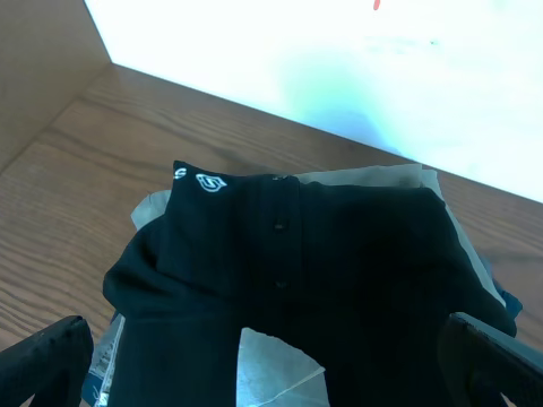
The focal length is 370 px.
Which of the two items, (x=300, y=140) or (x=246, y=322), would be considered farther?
(x=300, y=140)

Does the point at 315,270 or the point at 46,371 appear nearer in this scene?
the point at 46,371

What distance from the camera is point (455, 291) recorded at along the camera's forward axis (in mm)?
215

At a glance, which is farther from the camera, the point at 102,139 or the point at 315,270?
the point at 102,139

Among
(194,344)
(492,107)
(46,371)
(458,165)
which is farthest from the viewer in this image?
(458,165)

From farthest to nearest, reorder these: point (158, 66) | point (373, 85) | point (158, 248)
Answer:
point (158, 66), point (373, 85), point (158, 248)

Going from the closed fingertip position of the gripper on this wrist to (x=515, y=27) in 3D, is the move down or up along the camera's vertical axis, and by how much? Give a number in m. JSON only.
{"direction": "up", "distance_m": 0.166}

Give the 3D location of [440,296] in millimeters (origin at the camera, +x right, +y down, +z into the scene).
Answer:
(98, 54, 213)

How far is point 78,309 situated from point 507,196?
18.04 inches

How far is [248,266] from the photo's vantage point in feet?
0.767

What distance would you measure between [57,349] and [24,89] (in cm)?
44.0

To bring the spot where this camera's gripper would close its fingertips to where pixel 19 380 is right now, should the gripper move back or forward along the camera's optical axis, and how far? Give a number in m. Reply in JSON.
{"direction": "back", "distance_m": 0.028}

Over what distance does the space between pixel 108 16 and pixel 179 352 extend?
1.399 feet

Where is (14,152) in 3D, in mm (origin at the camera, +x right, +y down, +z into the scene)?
(-307, -61, 429)

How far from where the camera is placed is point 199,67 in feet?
1.499

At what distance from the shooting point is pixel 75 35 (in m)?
0.447

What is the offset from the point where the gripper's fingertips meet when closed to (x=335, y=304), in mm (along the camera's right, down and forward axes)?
(39, 25, 120)

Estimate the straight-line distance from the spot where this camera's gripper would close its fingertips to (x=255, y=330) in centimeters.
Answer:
12.2

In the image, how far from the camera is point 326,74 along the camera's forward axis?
384 mm

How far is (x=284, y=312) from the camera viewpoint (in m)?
0.214

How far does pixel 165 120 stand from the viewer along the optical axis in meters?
0.466

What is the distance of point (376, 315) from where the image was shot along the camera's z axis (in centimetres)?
21.0

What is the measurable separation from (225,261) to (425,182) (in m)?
0.176

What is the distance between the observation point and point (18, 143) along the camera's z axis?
0.430 m

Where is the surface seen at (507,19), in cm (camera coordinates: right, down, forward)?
(17.5, -13.7, 27.3)

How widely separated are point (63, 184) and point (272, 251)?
30.3 centimetres

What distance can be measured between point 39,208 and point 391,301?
380 mm
